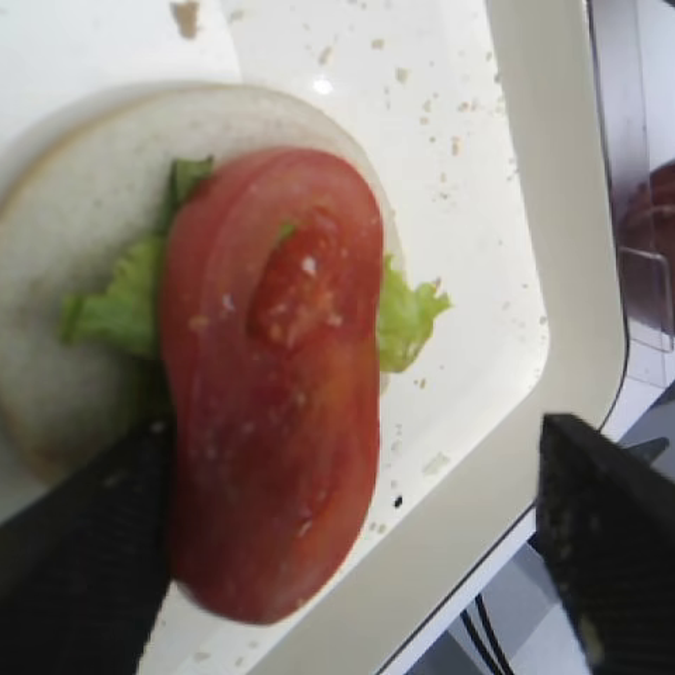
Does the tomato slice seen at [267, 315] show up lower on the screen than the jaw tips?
no

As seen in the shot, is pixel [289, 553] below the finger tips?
yes

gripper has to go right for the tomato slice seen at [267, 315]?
no

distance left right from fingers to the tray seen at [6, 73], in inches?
2 to the left

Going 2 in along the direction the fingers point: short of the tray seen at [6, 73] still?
no

